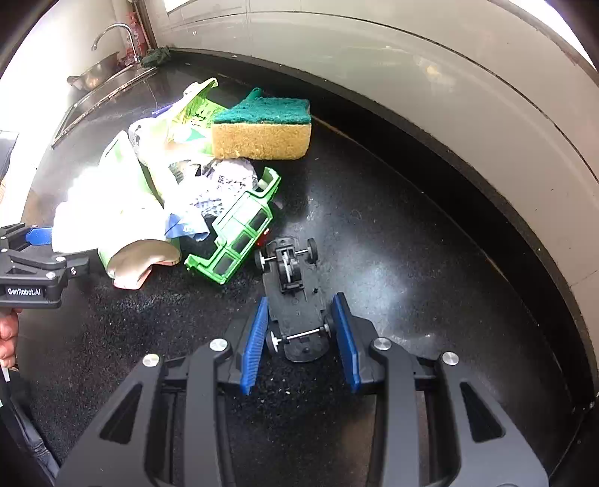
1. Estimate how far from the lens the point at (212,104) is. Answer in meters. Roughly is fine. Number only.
0.19
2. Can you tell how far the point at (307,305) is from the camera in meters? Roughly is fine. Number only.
0.12
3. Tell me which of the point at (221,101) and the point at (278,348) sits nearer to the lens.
point at (278,348)
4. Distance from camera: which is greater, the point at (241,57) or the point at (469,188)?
point at (241,57)
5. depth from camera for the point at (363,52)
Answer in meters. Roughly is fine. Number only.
0.13
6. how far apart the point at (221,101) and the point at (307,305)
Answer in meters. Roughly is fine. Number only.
0.27
